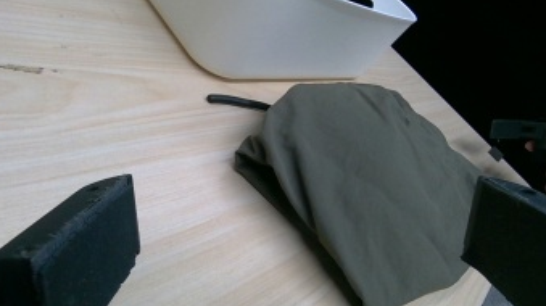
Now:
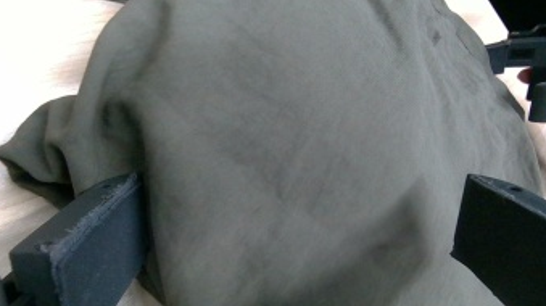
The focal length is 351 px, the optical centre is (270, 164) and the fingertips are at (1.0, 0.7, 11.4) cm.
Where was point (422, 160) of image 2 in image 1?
[404, 165]
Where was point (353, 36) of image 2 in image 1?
[364, 116]
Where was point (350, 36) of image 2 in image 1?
[363, 116]
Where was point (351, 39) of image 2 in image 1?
[363, 117]
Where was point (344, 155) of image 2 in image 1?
[367, 156]
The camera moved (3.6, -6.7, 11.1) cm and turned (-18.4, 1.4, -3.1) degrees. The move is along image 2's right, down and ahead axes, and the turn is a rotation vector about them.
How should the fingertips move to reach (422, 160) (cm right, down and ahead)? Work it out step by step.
Match in image 1: (404, 165)
Lens distortion: small
Corrected for the turn = (404, 165) rotated by (18.4, -1.4, 3.1) degrees = (403, 56)
Disparity in y = 56 - 160 = -104 px
Pixels from centre = 56 - 164 = -108 px
Depth = (focal length * move down - pixels from centre * move ahead) / disparity = (351 * (-6.7) - (-108) * 11.1) / (-104) = (-2351.7 - (-1198.8)) / (-104) = -1152.9 / (-104) = 11.1 cm
Right of the camera = (x - centre x) * depth / focal length = (422 - 270) * 11.1 / 351 = 4.8 cm
Down from the camera = (y - centre y) * depth / focal length = (160 - 164) * 11.1 / 351 = -0.1 cm
Offset = (right, down, depth) - fingertips = (4.8, -0.1, 11.1) - (1.0, 0.7, 11.4) = (3.8, -0.8, -0.3) cm
If I closed now, would that point be between the fingertips? maybe
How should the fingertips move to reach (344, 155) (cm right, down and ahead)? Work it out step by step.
Match in image 1: (367, 156)
Lens distortion: small
Corrected for the turn = (367, 156) rotated by (18.4, -1.4, 3.1) degrees = (367, 44)
Disparity in y = 44 - 155 = -111 px
Pixels from centre = 44 - 164 = -120 px
Depth = (focal length * move down - pixels from centre * move ahead) / disparity = (351 * (-6.7) - (-120) * 11.1) / (-111) = (-2351.7 - (-1332)) / (-111) = -1019.7 / (-111) = 9.2 cm
Right of the camera = (x - centre x) * depth / focal length = (344 - 270) * 9.2 / 351 = 1.9 cm
Down from the camera = (y - centre y) * depth / focal length = (155 - 164) * 9.2 / 351 = -0.2 cm
Offset = (right, down, depth) - fingertips = (1.9, -0.2, 9.2) - (1.0, 0.7, 11.4) = (0.9, -0.9, -2.2) cm
If I closed now, would that point be between the fingertips? maybe
